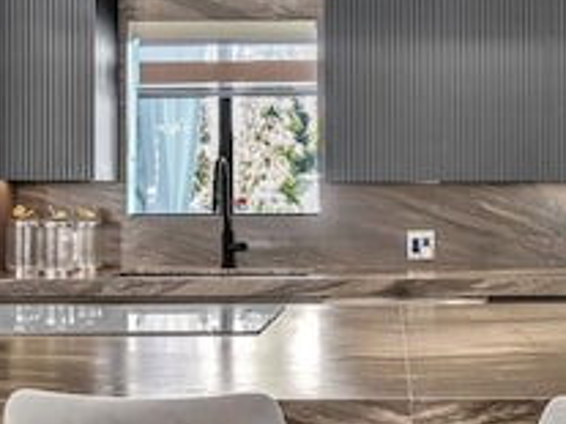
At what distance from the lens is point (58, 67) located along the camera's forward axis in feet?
13.3

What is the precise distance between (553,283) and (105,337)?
215 cm

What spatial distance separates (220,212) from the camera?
442cm

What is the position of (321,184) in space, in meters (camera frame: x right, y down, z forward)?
(0.16, -0.11, 4.39)

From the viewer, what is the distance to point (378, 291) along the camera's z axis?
12.2 ft

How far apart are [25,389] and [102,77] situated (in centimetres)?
282

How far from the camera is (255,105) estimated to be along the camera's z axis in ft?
14.5

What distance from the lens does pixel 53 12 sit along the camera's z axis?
13.3 ft

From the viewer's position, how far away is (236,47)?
4385mm

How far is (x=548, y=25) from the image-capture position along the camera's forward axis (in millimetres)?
3972

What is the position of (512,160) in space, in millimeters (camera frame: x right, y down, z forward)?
(847, -191, 4006)

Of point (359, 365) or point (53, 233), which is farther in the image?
point (53, 233)

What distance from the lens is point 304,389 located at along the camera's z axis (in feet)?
4.67

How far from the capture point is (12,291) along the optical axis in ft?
12.5

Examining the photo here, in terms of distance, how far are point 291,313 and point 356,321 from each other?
0.64 feet

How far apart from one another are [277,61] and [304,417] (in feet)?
10.3

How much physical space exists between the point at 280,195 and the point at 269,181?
7 centimetres

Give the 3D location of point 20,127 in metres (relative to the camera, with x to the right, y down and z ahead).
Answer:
(-0.94, -0.31, 4.08)

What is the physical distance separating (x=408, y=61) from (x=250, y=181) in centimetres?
84
